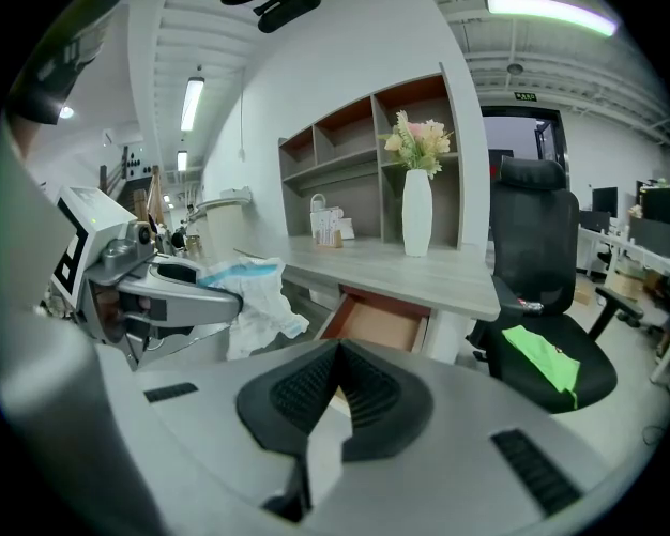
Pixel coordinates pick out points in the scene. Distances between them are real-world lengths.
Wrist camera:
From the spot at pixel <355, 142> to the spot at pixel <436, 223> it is 496 millimeters.
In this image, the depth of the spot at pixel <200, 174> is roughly 3438 millimeters.
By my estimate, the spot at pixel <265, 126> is 1001 millimeters from the camera.
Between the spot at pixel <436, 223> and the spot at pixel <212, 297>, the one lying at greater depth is the spot at pixel <436, 223>.
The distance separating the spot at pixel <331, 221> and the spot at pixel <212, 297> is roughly 495 millimeters.
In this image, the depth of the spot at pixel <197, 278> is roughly 133 millimeters.
